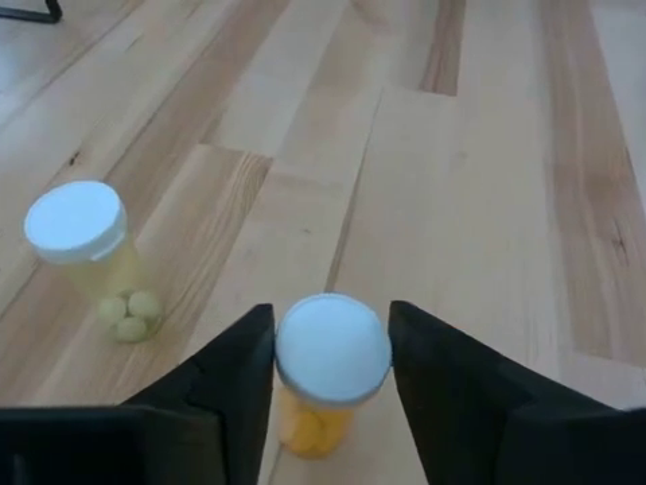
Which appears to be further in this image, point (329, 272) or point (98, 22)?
point (98, 22)

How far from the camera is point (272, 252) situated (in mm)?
189

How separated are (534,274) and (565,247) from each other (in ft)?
0.075

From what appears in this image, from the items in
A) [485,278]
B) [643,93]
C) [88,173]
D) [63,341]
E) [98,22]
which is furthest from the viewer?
[98,22]

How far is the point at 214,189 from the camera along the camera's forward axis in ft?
0.693

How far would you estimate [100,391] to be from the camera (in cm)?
14.8

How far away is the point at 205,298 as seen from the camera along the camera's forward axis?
0.174 m

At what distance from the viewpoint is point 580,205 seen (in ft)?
0.702

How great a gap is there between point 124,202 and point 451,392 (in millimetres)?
181

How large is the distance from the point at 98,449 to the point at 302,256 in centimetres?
15.4

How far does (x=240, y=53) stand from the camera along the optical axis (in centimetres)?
29.1

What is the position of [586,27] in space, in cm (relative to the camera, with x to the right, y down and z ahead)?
(18.6, -15.3, 32.4)

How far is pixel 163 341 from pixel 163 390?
10.7 cm

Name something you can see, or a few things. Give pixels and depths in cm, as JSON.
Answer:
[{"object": "pale yellow-green bottle", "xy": [92, 256], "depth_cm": 11.4}, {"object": "white round cap", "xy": [330, 371], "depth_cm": 9.3}]

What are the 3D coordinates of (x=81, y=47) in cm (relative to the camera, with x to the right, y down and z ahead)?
(-16.9, -13.6, 29.1)

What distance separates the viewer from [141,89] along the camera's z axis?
0.261m

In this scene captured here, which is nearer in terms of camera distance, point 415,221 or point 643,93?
point 415,221

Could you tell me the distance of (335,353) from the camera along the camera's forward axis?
9.5cm
